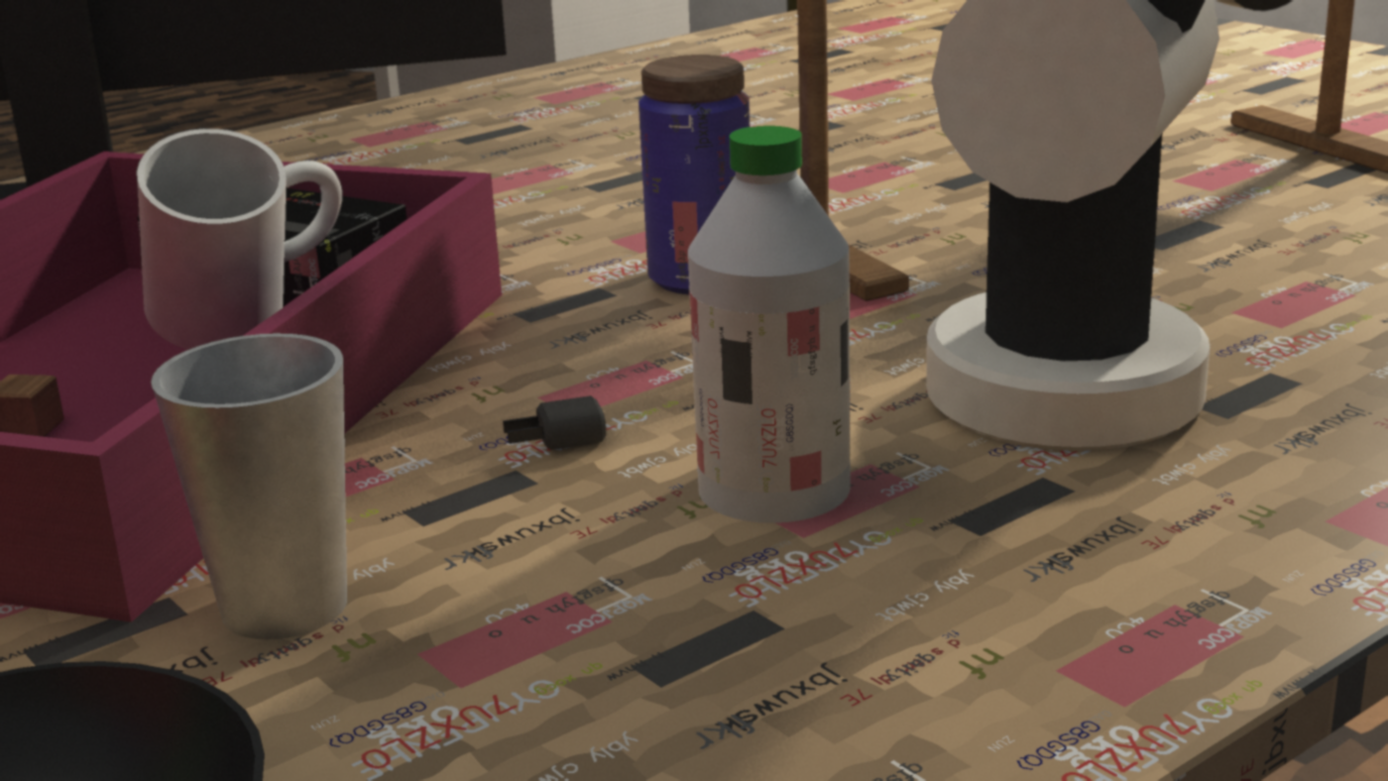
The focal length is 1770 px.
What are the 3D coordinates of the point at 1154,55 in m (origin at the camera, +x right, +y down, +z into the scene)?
(0.194, -0.141, 0.745)

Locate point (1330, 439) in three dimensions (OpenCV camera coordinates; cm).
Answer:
(29.7, 2.3, 82.7)

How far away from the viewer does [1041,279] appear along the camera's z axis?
82.5 centimetres

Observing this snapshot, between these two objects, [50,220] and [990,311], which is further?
[50,220]

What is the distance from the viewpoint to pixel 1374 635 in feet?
2.205

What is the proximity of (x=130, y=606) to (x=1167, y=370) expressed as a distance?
1.542 ft

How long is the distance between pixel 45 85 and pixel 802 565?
670 mm

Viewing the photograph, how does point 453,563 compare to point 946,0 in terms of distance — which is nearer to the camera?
point 453,563

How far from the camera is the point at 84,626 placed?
71.7 centimetres

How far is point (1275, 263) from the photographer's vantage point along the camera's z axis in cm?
104.5

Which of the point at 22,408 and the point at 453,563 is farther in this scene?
the point at 22,408

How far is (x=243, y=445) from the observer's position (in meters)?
0.658

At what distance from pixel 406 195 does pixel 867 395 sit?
31.0 cm

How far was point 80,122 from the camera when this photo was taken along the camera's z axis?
115.5 cm

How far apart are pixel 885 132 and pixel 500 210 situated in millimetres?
317

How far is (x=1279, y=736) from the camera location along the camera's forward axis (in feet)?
2.093

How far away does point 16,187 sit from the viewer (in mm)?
1259
